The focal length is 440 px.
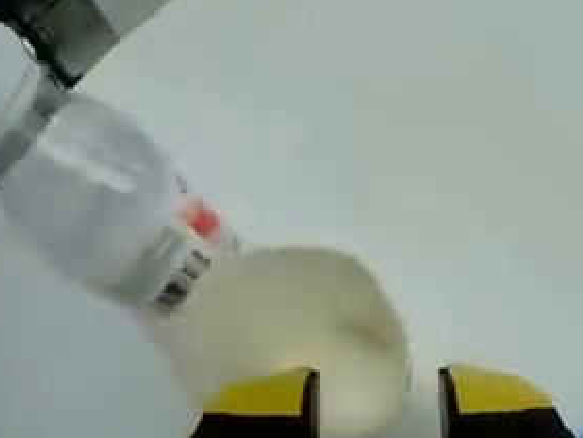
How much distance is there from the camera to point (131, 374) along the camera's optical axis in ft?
0.755

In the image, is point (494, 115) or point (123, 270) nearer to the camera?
point (123, 270)

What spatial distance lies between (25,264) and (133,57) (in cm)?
20.4

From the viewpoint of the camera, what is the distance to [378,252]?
0.726 ft

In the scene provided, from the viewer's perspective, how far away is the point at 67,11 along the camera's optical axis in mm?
1973

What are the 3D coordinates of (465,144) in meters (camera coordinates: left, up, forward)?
(-0.099, 0.043, 0.235)

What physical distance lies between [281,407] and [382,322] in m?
0.047

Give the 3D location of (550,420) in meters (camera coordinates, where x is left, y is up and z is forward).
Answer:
(-0.052, -0.044, 0.074)

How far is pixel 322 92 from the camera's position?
28.2cm

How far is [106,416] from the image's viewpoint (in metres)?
0.223

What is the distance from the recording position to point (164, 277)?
0.151 m

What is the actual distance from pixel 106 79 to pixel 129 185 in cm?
28.7

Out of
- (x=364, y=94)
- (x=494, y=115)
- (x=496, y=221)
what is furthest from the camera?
(x=364, y=94)

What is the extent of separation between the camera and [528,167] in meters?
0.217

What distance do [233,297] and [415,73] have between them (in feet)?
0.656

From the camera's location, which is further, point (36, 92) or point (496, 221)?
point (496, 221)

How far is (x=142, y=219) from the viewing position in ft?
0.445

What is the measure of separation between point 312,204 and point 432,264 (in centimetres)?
7.5

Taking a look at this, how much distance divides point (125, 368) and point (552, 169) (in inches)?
10.55

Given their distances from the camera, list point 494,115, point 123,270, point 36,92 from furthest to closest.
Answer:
1. point 494,115
2. point 123,270
3. point 36,92

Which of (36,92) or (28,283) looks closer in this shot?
(36,92)

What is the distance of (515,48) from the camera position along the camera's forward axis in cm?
25.6

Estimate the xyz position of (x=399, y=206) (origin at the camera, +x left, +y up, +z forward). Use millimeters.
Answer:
(-57, 7, 230)
